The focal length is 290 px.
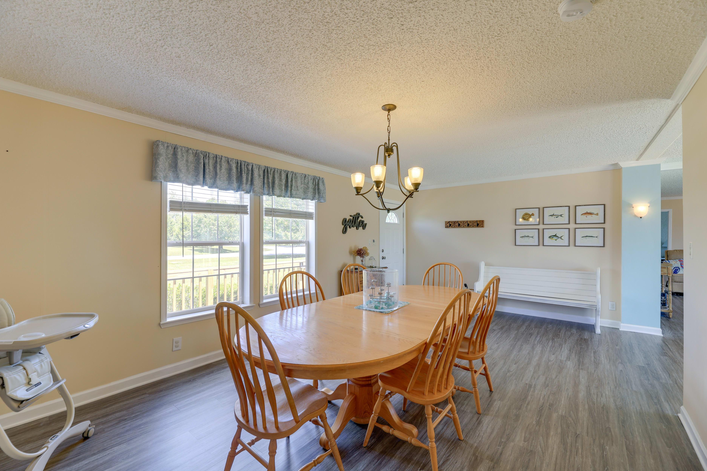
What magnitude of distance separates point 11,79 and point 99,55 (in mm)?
871

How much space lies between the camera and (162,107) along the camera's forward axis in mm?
2430

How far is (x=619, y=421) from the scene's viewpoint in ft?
6.72

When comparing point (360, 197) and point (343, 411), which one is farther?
point (360, 197)

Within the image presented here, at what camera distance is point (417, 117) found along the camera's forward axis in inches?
102

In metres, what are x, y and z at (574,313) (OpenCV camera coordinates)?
(3.41, 1.20, 4.50)

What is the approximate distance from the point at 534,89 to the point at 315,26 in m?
1.61

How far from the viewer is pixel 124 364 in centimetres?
251

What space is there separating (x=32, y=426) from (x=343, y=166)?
3920 millimetres

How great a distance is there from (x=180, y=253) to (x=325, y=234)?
1946 millimetres

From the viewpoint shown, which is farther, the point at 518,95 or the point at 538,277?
the point at 538,277

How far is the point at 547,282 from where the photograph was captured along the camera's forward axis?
4561 millimetres

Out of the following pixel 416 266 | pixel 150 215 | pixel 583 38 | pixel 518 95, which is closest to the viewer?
pixel 583 38

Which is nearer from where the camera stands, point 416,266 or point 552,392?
point 552,392

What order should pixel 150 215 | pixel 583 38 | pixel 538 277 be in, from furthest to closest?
pixel 538 277 → pixel 150 215 → pixel 583 38

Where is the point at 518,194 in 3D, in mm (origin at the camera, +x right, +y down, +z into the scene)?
(2803, -696, 4962)

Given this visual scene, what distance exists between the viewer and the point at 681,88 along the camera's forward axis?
204 cm

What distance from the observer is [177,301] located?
291cm

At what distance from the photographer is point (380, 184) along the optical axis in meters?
2.33

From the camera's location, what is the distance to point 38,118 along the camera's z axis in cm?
215

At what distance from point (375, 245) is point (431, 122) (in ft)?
9.59

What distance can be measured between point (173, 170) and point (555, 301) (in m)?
5.18

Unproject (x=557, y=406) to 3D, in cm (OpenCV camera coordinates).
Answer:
(157, 131, 224)
